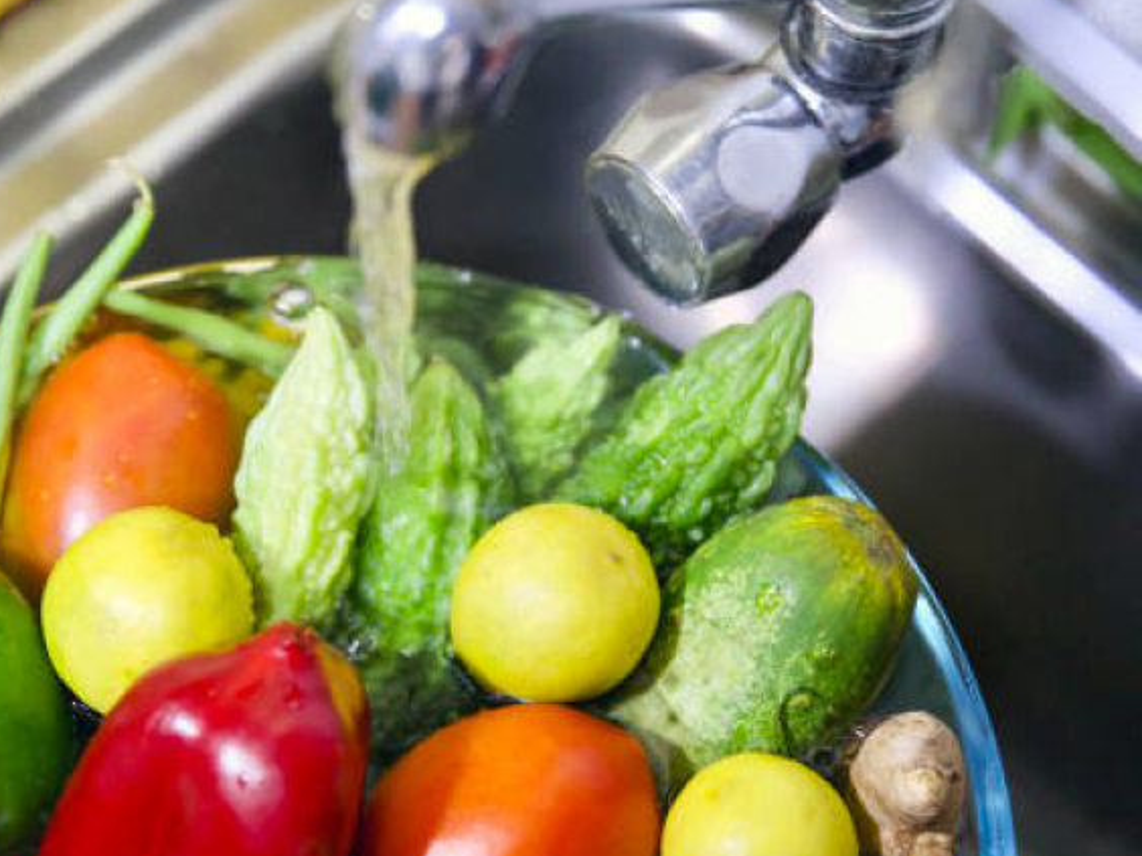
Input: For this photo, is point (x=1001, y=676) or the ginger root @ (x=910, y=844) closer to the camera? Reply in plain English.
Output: Looking at point (x=1001, y=676) and the ginger root @ (x=910, y=844), what sits nearer the lens is the ginger root @ (x=910, y=844).
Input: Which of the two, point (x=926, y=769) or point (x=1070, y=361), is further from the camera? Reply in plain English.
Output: Measured from the camera, the farther of point (x=926, y=769) and point (x=1070, y=361) is point (x=1070, y=361).
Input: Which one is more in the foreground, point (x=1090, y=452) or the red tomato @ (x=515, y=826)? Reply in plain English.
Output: Point (x=1090, y=452) and the red tomato @ (x=515, y=826) differ in depth, and the closer of them is the red tomato @ (x=515, y=826).
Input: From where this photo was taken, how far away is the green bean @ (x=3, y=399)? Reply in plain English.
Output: From the look of it, the green bean @ (x=3, y=399) is 61.9 centimetres from the camera.
